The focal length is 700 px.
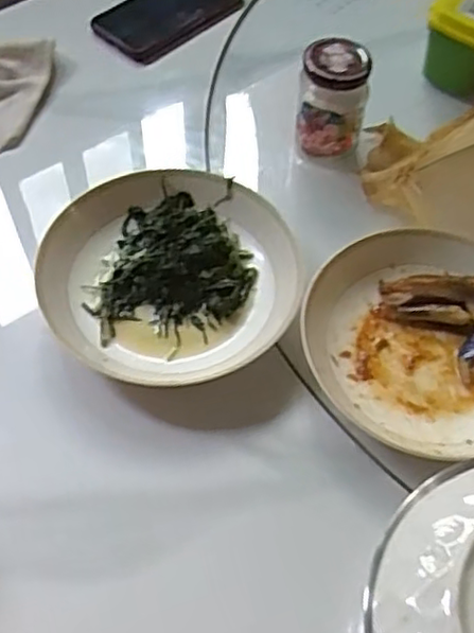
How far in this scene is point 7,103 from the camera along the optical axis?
0.697 metres

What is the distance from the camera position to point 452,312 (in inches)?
21.61

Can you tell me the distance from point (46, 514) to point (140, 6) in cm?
56.8

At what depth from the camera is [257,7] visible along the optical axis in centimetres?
79.7

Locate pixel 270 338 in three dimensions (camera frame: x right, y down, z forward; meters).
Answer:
(0.025, 0.017, 0.517)

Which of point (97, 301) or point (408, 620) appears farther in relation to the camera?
point (97, 301)

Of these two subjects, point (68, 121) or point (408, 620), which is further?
point (68, 121)

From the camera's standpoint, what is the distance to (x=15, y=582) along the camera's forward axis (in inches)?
17.65

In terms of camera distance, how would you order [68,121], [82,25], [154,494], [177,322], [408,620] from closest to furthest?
[408,620]
[154,494]
[177,322]
[68,121]
[82,25]

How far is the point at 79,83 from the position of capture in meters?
0.716

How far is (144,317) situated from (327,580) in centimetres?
24.0

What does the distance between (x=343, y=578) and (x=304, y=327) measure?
0.179m

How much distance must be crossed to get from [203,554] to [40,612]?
0.351 ft

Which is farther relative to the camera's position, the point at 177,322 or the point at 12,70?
the point at 12,70

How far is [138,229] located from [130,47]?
0.261 metres

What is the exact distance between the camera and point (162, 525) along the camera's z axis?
0.471m

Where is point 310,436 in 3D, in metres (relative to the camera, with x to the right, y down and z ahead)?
(0.053, 0.087, 0.506)

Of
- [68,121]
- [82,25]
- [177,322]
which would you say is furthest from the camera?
[82,25]

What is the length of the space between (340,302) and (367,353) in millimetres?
45

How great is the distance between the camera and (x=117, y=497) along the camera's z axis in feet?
1.565

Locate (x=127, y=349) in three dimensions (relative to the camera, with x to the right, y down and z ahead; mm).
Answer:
(-82, 25, 536)

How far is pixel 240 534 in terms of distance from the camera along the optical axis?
469mm

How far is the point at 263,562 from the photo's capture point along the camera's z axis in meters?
0.461
